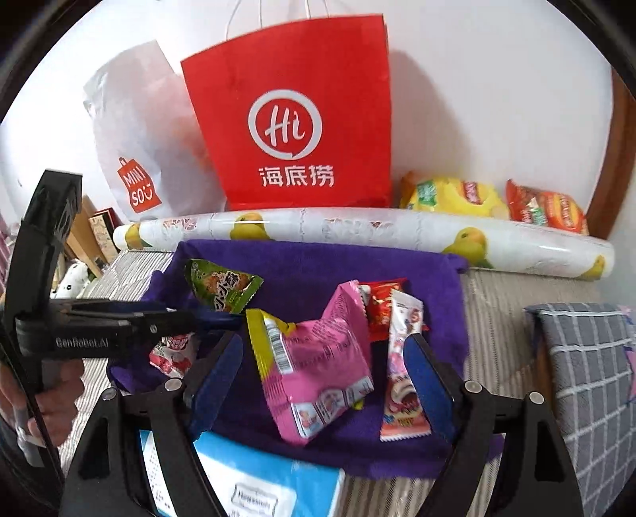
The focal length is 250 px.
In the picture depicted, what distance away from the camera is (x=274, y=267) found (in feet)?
0.922

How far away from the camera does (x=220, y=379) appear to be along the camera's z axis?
0.081 m

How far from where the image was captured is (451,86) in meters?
0.236

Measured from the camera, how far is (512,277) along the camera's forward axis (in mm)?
246

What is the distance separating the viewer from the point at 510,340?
19.5cm

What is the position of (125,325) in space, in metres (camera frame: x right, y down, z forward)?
(-0.108, 0.030, 0.099)

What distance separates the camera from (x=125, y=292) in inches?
11.99

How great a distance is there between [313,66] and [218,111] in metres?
0.121

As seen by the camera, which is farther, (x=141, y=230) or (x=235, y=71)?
(x=141, y=230)

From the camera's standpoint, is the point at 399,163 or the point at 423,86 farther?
the point at 399,163

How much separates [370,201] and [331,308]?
154 millimetres

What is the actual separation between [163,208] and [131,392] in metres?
0.266

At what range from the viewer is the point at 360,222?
0.813ft

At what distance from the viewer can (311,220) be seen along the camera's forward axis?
257 mm

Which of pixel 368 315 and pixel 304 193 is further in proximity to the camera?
pixel 304 193

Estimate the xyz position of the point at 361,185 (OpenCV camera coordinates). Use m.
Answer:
(0.044, -0.097, 0.266)

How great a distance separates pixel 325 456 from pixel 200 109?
0.361 metres
